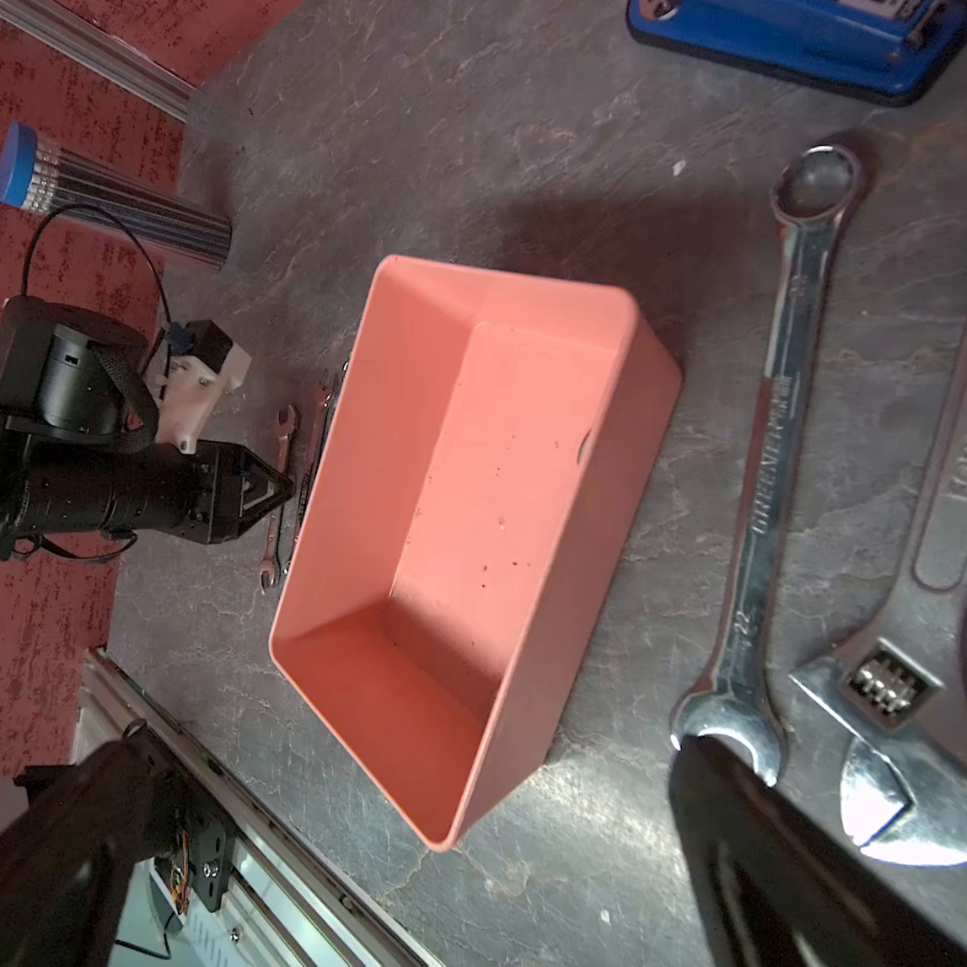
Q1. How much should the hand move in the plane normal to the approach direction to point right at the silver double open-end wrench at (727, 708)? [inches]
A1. The gripper should go 5.5 in right and 4.5 in down.

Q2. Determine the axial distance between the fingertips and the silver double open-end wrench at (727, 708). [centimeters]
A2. That'd be 11.1 cm.

